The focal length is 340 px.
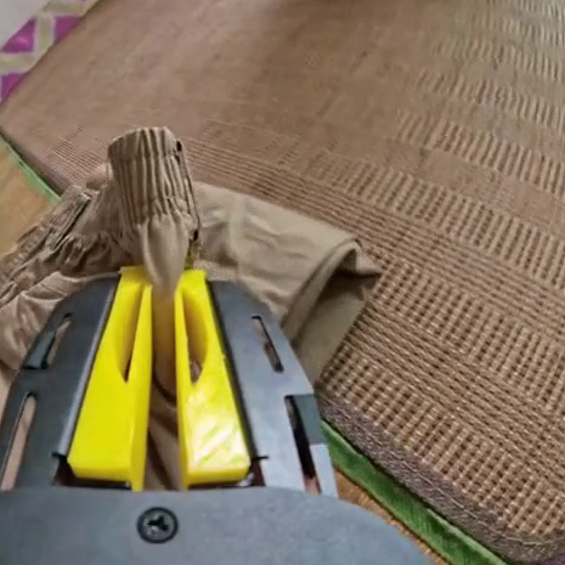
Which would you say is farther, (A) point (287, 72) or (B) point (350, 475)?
(A) point (287, 72)

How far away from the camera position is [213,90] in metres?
0.678

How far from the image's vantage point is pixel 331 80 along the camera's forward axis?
572 mm

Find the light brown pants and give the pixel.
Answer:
[152, 241]

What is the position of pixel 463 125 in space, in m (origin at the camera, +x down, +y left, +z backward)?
(-0.216, -0.281, -0.456)

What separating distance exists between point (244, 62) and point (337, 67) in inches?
9.24

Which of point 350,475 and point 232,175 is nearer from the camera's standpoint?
point 350,475

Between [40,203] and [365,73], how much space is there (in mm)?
825

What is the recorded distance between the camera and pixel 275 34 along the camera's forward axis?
70.0cm

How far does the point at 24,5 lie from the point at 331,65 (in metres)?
2.605

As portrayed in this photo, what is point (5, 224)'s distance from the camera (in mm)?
757

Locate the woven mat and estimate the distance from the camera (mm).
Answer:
(457, 119), 463 mm

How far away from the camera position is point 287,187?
1.656ft

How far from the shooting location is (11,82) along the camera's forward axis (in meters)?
1.675

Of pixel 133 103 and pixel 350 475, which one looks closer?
pixel 350 475

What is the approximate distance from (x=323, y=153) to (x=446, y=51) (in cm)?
32.6

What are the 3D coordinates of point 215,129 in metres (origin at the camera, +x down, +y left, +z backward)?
(-0.295, 0.116, -0.615)

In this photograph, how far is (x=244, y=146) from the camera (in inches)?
22.38

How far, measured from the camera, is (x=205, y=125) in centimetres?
62.8
